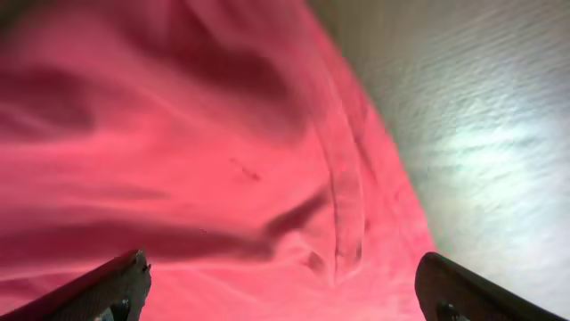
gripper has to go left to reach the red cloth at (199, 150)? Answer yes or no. Yes.
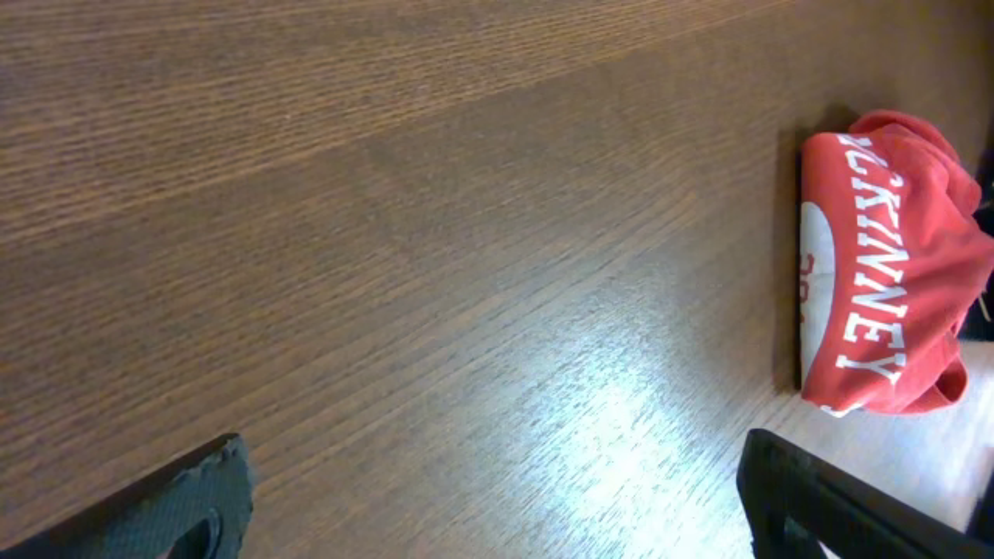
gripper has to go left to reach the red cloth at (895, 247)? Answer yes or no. No.
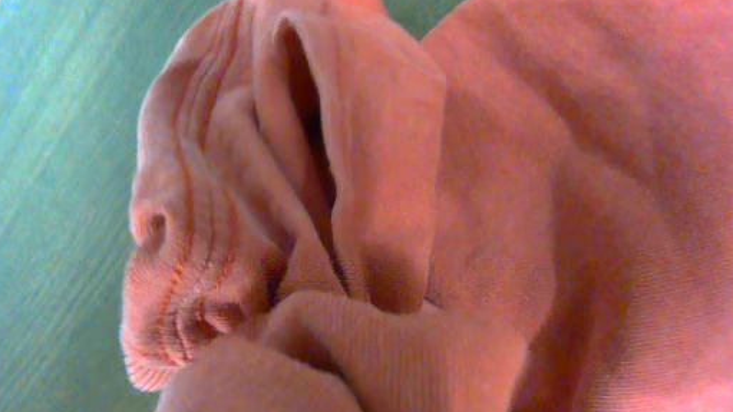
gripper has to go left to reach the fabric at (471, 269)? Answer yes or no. No.
